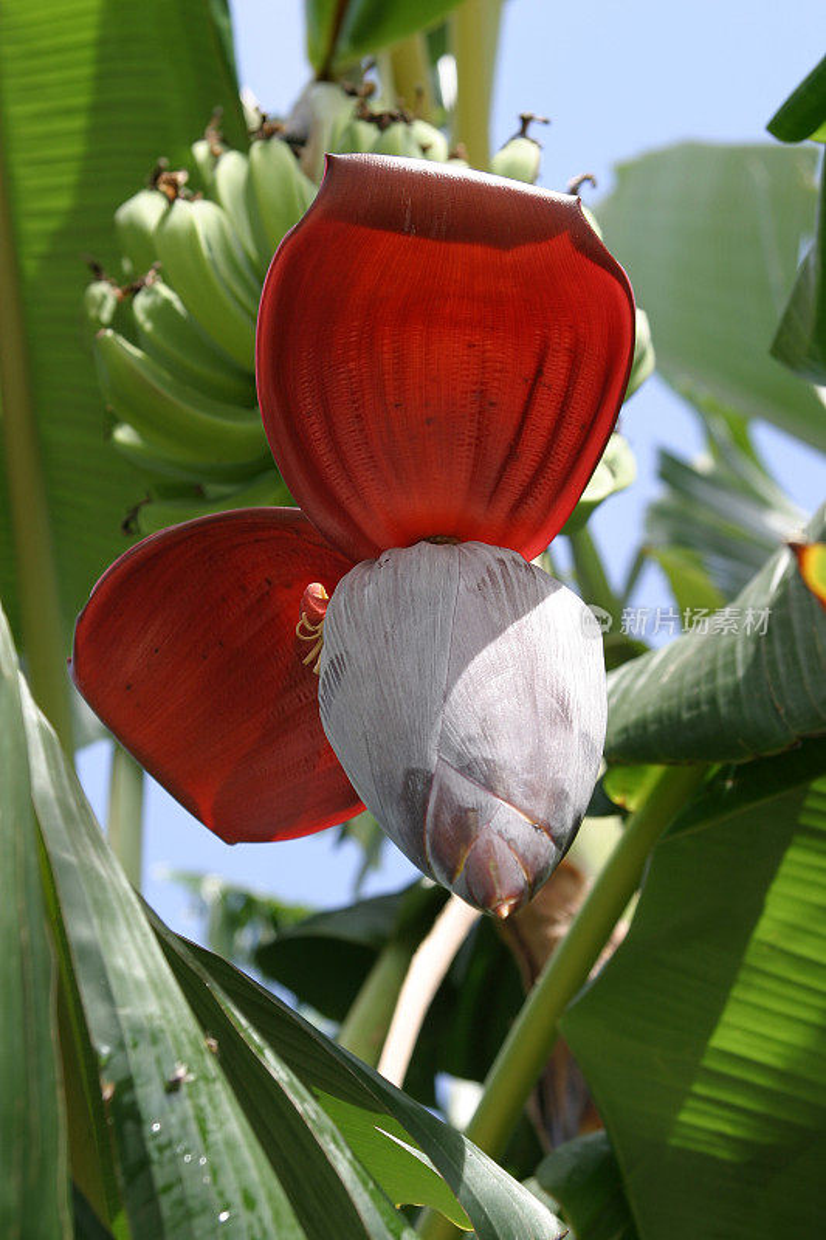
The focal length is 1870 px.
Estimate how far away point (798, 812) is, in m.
1.10
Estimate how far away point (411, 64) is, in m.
1.49
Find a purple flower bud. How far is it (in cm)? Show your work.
Position in the image: (465, 713)
Edge pixels: (419, 543), (521, 902)
Span in the image = √((521 - 419)² + (902 - 543)²) = 373 px
Physical span ≈ 15.0 cm
Distance from the camera = focal length · physical span / span in the image = 1870 · 15.0 / 373 = 75.2 cm
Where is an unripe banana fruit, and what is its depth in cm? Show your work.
Position in the image: (209, 275)
Edge pixels: (177, 199), (251, 368)
Span in the image = √((251 - 177)² + (368 - 199)²) = 184 px
Physical span ≈ 11.2 cm
Distance from the camera = focal length · physical span / span in the image = 1870 · 11.2 / 184 = 113.8 cm
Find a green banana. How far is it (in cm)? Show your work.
Position in the image: (174, 408)
Edge pixels: (95, 357), (259, 461)
Span in the image = √((259 - 95)² + (461 - 357)²) = 194 px
Physical span ≈ 11.8 cm
Distance from the camera = focal length · physical span / span in the image = 1870 · 11.8 / 194 = 113.7 cm
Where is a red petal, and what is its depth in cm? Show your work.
Position in the image: (440, 357)
Edge pixels: (440, 168), (440, 533)
Span in the image = 533 - 168 = 365 px
Physical span ≈ 15.5 cm
Distance from the camera = focal length · physical span / span in the image = 1870 · 15.5 / 365 = 79.4 cm
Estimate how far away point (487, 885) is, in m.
0.72
